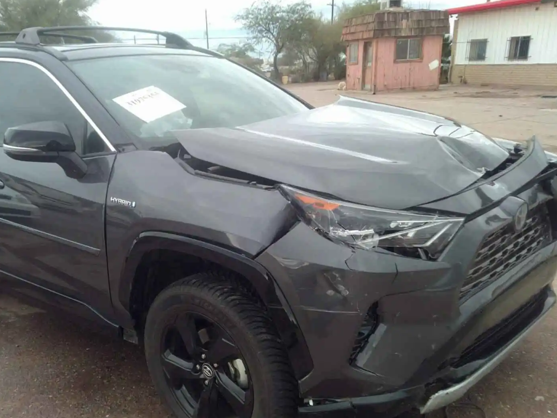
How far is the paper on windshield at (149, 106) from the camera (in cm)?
299.6
